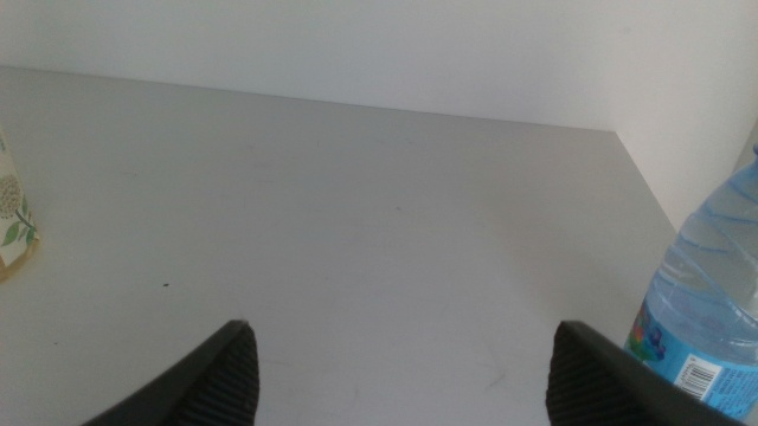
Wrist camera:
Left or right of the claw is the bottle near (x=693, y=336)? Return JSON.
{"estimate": "right"}
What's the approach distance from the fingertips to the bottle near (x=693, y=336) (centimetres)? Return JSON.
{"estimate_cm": 11}
